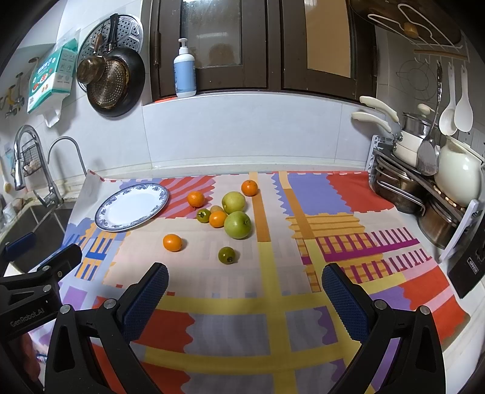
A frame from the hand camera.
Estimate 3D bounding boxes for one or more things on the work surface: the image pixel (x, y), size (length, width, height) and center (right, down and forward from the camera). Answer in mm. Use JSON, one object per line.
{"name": "small green fruit", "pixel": [226, 255], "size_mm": [24, 22, 22], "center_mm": [-25, 96, 283]}
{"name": "green apple", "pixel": [238, 225], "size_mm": [47, 29, 44], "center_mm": [-8, 56, 327]}

